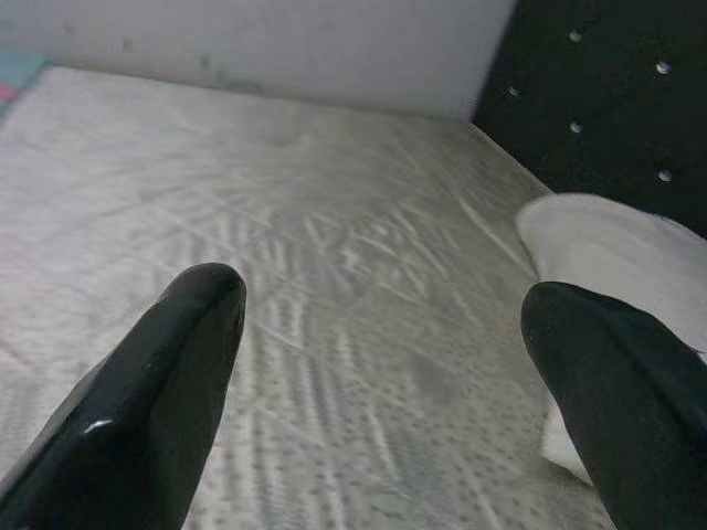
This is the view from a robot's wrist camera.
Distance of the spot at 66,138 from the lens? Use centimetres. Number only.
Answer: 80.9
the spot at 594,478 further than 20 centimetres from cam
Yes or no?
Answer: No
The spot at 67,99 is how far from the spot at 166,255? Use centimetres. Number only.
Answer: 54.4
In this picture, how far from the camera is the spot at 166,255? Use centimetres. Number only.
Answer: 63.2
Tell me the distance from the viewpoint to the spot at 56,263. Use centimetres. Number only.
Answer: 57.4
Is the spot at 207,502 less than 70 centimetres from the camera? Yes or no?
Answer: Yes
